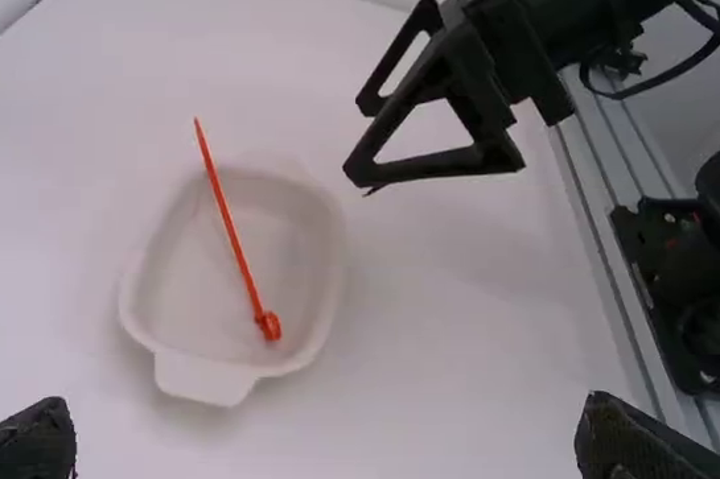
Gripper needs to go left or right to reach the shallow white dish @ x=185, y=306? left
Along the direction of approach, how far does the shallow white dish lie ahead of the tips in mm? A rough figure will do. Don't use digits. two hundred fifty millimetres
